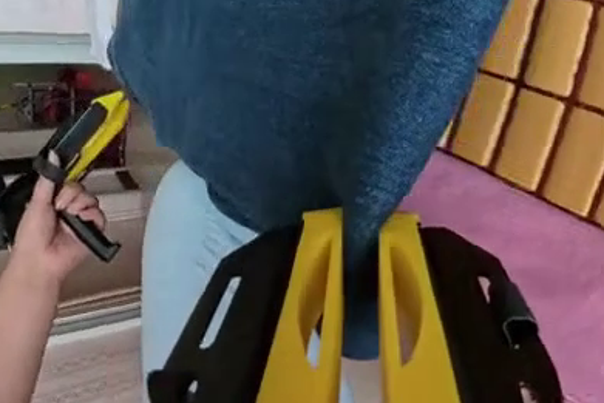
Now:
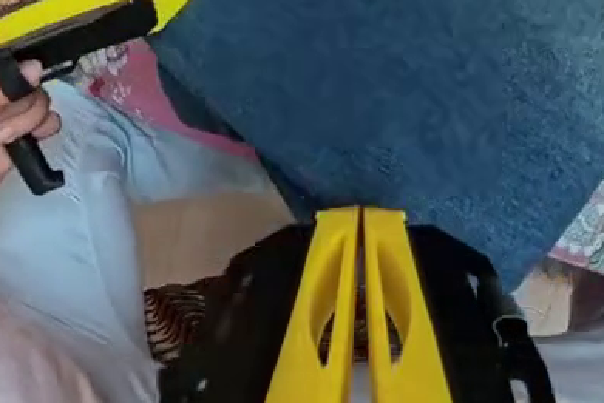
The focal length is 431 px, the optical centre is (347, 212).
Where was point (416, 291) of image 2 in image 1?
moved
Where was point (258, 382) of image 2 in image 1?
on the gripper
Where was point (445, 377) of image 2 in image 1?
on the gripper
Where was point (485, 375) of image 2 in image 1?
on the gripper
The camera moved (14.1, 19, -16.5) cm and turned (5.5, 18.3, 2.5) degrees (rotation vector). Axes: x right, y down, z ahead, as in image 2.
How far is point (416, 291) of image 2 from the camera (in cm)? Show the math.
Match in image 1: it moved, so can't triangulate
Depth by eye ≈ 9.1 cm
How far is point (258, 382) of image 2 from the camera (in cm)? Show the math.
Match in image 1: it moves with the camera, so can't triangulate
Depth by eye ≈ 7.2 cm
